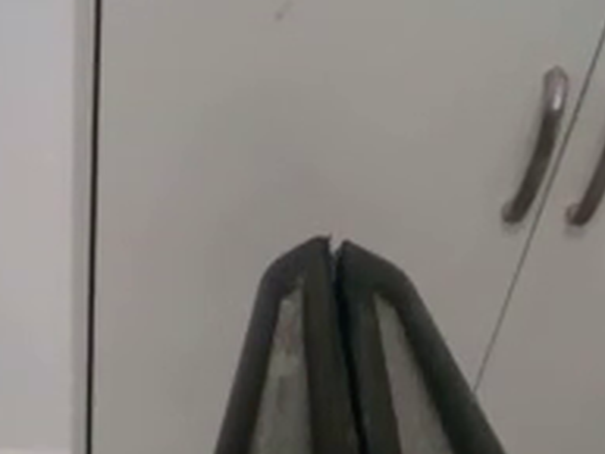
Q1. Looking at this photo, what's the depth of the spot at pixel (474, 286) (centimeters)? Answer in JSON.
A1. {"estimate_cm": 68.9}

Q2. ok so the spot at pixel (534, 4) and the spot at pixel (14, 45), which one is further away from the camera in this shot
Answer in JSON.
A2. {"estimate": "spot at pixel (14, 45)"}

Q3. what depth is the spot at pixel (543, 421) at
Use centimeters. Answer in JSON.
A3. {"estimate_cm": 78.0}

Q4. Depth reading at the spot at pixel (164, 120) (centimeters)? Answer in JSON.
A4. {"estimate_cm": 58.2}

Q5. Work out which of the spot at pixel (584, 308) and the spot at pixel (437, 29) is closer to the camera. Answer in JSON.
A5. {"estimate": "spot at pixel (437, 29)"}

